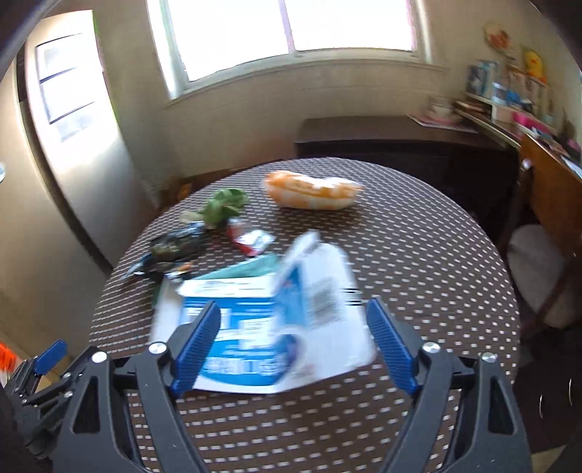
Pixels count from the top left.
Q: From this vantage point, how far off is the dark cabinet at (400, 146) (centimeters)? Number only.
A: 66.4
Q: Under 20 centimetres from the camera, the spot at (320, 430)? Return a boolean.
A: True
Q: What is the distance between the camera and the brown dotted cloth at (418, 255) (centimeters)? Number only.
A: 21.5
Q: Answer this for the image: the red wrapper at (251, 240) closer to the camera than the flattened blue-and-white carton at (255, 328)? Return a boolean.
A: False
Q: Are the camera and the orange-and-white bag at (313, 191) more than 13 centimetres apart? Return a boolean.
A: True
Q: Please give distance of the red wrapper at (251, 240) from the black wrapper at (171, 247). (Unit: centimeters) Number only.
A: 11.6
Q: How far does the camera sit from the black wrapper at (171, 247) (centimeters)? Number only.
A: 27.8
